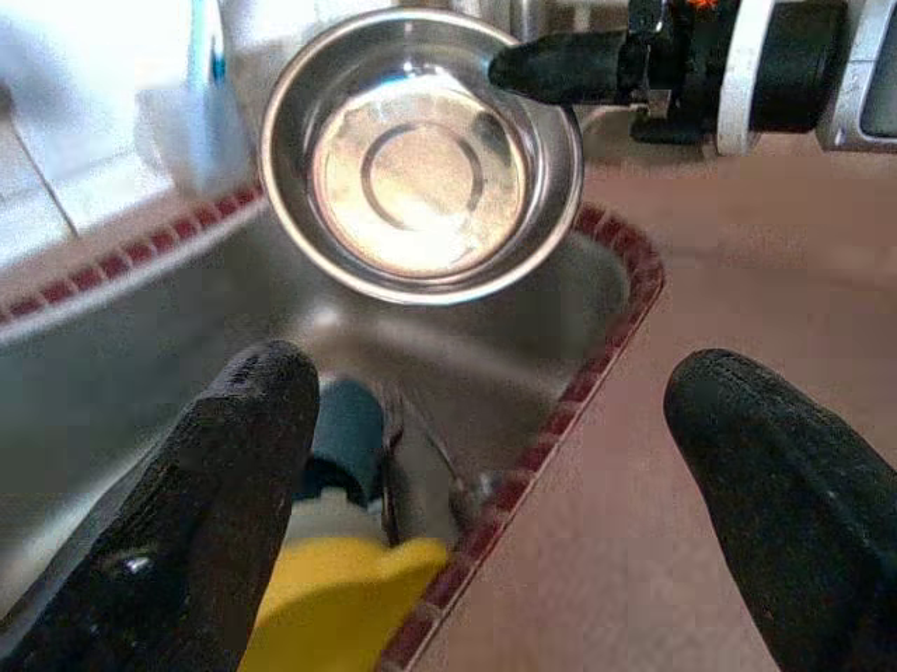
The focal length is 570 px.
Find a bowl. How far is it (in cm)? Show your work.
Location: (425, 182)
Opposite edges: (321, 35), (513, 280)
Apparent size = √((513 - 321)² + (280 - 35)²) = 311 px
Physical size ≈ 14.0 cm
Depth = focal length × physical size / apparent size = 570 × 14.0 / 311 = 25.7 cm
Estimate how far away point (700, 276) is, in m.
0.295
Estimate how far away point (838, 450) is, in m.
0.068
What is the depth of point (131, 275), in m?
0.386
